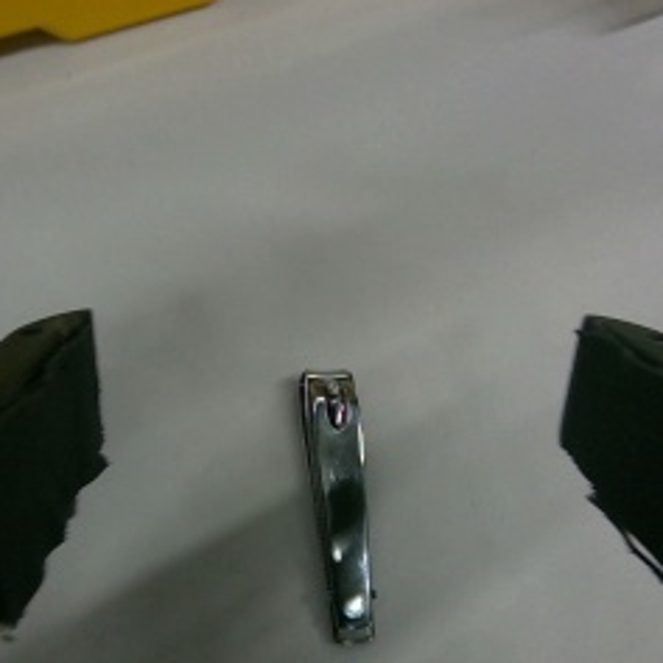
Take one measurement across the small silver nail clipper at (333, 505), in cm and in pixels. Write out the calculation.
Real size ≈ 1.1 cm
Edge pixels: (313, 508), (364, 503)
Apparent size = √((364 − 313)² + (508 − 503)²) = 51 px
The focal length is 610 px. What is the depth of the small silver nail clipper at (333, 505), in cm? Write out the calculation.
Depth = focal length × real size / apparent size = 610 × 1.1 / 51 = 13.2 cm
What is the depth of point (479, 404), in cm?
15.4
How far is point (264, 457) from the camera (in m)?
0.139
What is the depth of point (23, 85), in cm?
17.4
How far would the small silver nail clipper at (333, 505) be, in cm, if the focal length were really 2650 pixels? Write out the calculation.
Depth = focal length × real size / apparent size = 2650 × 1.1 / 51 = 57.2 cm
